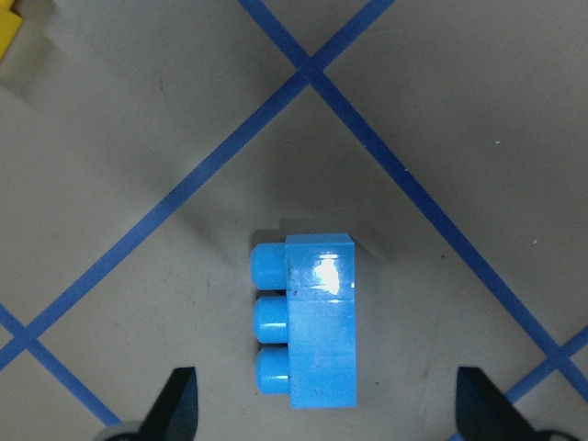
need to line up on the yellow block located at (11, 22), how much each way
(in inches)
About 6.6 inches to the left and 6.2 inches up.
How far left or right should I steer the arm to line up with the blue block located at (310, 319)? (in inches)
It's 0.2 inches to the left.
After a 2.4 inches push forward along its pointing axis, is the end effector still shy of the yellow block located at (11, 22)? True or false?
true
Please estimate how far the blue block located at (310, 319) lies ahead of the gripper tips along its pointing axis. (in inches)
Close to 2.6 inches.
